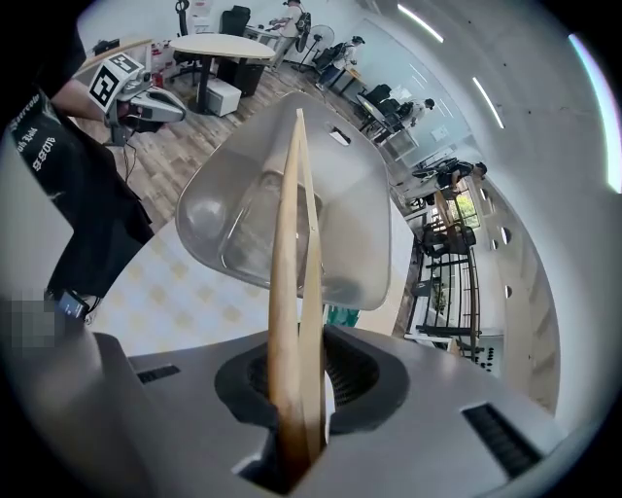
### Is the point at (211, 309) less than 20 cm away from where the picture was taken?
no

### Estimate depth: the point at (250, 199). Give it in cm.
33.3 cm or so.

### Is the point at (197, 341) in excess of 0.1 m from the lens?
yes

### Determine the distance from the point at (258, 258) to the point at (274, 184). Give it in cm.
Approximately 20.5 cm.

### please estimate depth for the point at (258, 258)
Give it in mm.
Looks like 321 mm.

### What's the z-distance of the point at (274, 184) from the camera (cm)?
Somewhere near 37.3 cm.

